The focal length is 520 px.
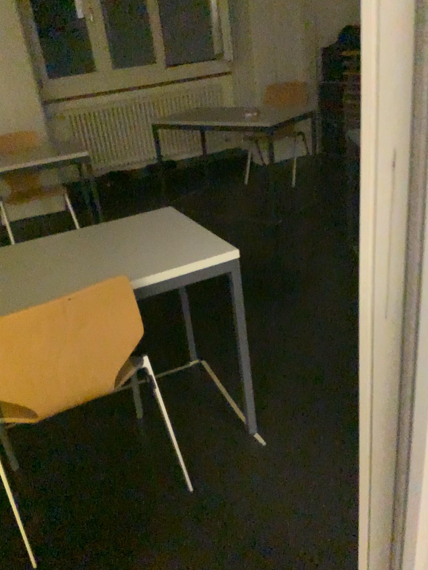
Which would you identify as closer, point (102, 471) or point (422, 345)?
point (422, 345)

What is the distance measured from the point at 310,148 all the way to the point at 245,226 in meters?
1.25

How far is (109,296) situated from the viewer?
133cm

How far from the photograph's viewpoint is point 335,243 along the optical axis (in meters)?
3.34

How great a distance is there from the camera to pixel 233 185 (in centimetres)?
488

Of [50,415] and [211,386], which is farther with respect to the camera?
[211,386]

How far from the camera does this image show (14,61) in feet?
14.0

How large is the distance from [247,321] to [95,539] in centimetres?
132

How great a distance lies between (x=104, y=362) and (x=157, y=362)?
37.4 inches

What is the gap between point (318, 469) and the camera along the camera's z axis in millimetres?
1714

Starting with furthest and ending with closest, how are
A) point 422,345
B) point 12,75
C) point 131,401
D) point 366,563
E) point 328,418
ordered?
point 12,75 → point 131,401 → point 328,418 → point 366,563 → point 422,345

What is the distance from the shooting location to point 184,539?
1531 mm

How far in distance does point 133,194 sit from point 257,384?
3.09 meters

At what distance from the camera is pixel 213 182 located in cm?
489

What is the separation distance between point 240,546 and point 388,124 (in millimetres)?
1327

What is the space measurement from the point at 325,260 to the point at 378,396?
8.25 feet

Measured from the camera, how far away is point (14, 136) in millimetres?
4430

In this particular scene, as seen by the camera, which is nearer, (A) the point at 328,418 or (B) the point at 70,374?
(B) the point at 70,374

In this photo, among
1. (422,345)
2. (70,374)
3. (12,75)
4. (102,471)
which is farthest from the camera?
(12,75)

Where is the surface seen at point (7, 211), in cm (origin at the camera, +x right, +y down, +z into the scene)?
(-155, -55, 391)

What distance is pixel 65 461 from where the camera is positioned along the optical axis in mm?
1871

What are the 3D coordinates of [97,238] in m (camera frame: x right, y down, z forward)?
(-0.41, -0.16, 1.81)

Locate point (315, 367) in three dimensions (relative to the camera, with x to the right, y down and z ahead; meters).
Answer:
(0.43, 0.35, 2.21)
